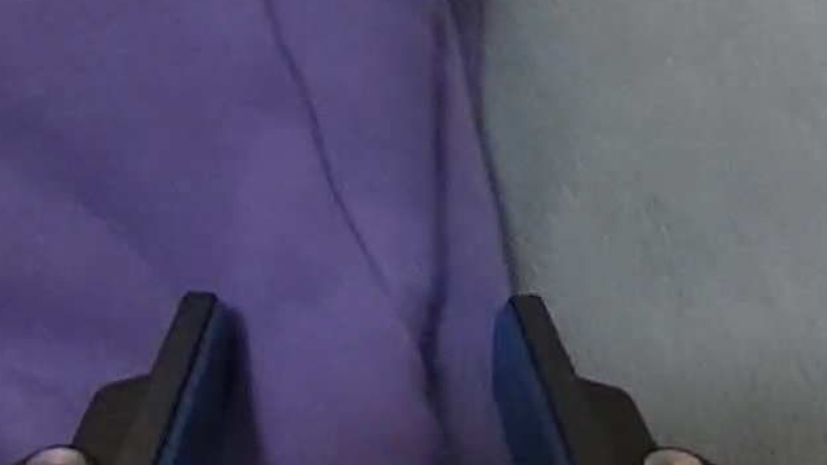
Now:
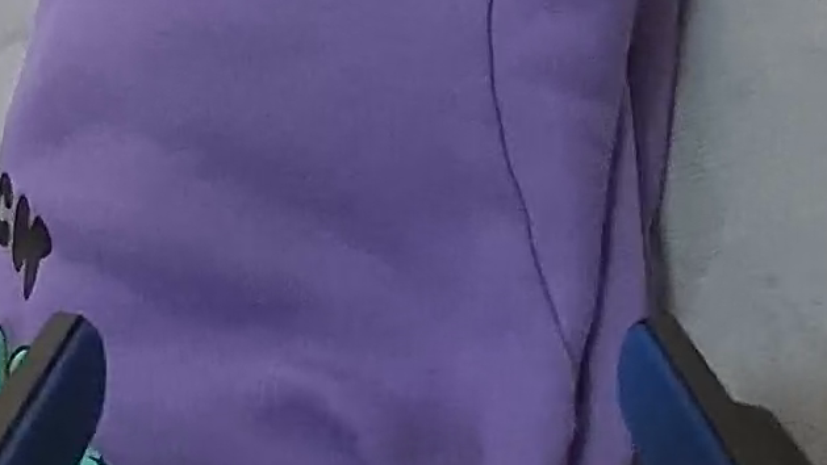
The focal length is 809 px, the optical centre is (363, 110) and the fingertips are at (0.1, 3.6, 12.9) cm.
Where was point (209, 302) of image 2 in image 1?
out of view
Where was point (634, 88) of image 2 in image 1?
out of view
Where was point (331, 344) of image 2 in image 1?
[19, 337]
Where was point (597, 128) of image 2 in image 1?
out of view
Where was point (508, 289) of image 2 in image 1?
[294, 235]
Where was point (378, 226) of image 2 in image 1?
[86, 149]
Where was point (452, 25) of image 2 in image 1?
out of view
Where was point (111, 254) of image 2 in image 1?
out of view
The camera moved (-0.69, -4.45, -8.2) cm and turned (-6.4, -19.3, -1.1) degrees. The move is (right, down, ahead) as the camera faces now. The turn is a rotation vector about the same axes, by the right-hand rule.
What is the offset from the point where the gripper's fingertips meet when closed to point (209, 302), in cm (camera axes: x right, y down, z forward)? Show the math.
Match in image 1: out of view, so can't triangulate
Estimated depth ≈ 21.5 cm
Right of the camera ≈ -4.2 cm
Down from the camera ≈ 5.3 cm
From the fingertips = (right, down, depth) - fingertips = (-4.2, 5.3, 21.5) - (0.1, 3.6, 12.9) = (-4.3, 1.7, 8.6) cm
Would closing now pinch that exact spot? no
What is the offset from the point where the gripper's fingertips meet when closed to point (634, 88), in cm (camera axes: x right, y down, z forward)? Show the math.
Match in image 1: out of view, so can't triangulate
Estimated depth ≈ 24.1 cm
Right of the camera ≈ 8.4 cm
Down from the camera ≈ -0.7 cm
From the fingertips = (right, down, depth) - fingertips = (8.4, -0.7, 24.1) - (0.1, 3.6, 12.9) = (8.3, -4.3, 11.2) cm
Would closing now pinch that exact spot? no
